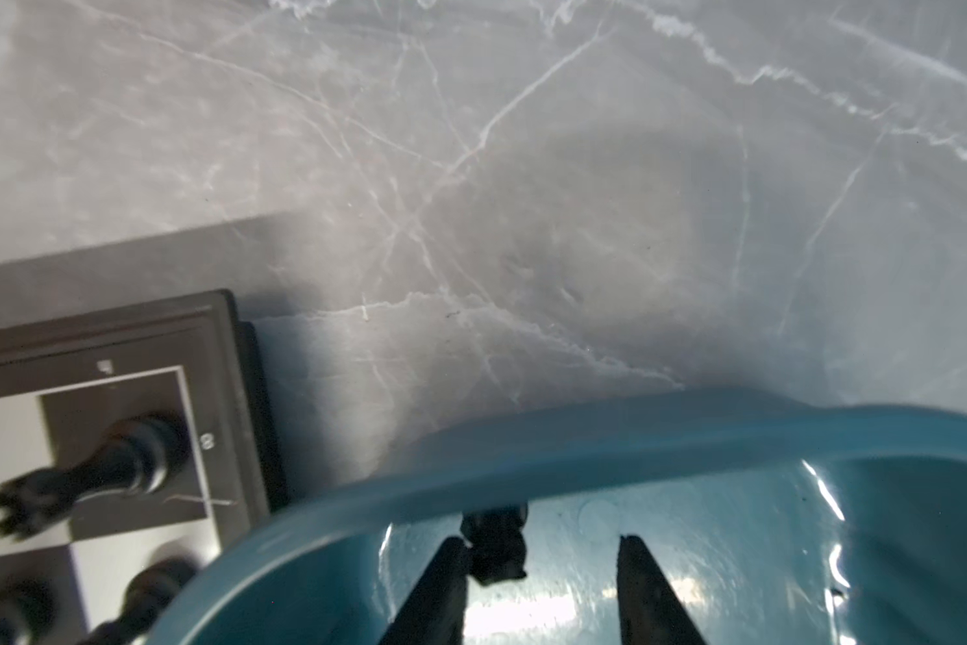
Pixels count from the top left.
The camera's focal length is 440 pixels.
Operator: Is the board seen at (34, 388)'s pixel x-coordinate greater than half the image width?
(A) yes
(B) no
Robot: (B) no
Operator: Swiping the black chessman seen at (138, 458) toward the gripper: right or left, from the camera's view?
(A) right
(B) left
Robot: (A) right
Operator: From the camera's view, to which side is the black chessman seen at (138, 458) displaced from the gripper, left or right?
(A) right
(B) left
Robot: (B) left
